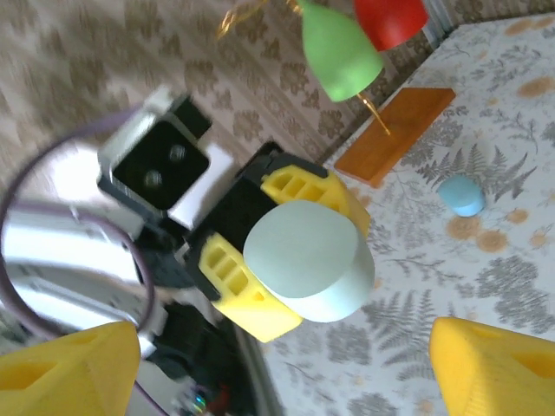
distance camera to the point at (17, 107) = 58.9 cm.
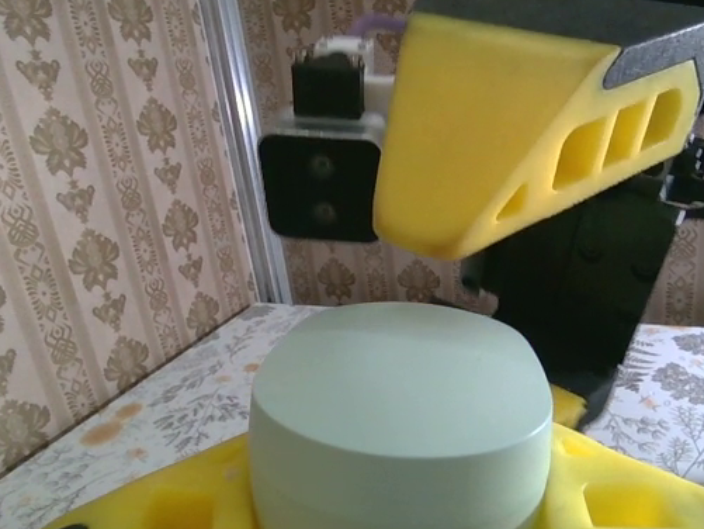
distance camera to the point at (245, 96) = 82.8 cm.
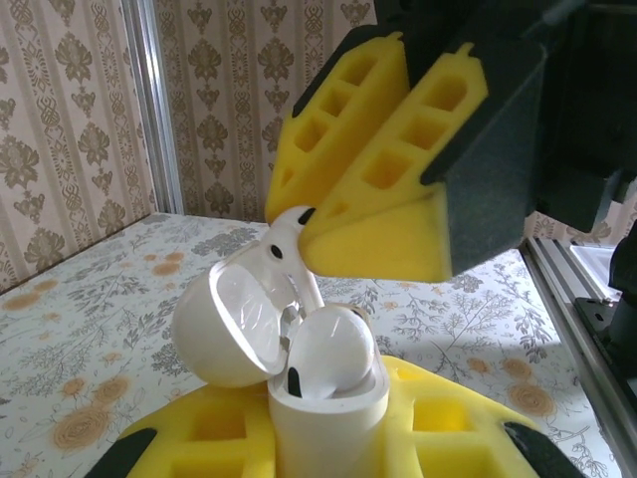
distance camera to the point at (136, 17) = 69.1 cm.
